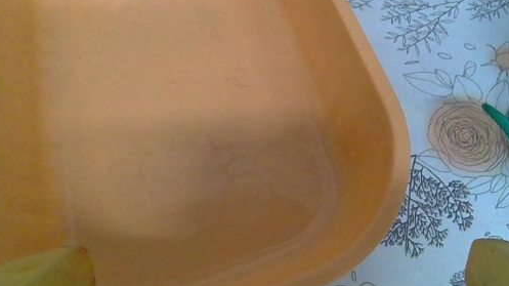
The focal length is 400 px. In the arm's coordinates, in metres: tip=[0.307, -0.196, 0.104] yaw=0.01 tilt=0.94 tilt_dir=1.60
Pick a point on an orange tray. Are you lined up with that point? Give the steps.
Orange tray: pixel (380, 136)
Where the gripper would land if lowered vertically: (280, 275)
Error right in the image ≈ 0.035 m
Error up in the image ≈ 0.047 m
Image right, in the arm's axes = (cos(yaw), sin(yaw)) = (cos(0.01), sin(0.01)) = (1.000, 0.010)
Image up, in the arm's axes = (-sin(yaw), cos(yaw)) = (-0.010, 1.000)
Move = error right × image right + error up × image up = 0.035 × (1.000, 0.010) + 0.047 × (-0.010, 1.000) = (0.035, 0.047) m
Goal = tip + move = (0.307, -0.196) + (0.035, 0.047) = (0.342, -0.149) m
Length of the move = √(0.035² + 0.047²) = 0.059 m
Lined up (within 0.02 m)? 0.059 ≥ 0.02, so no
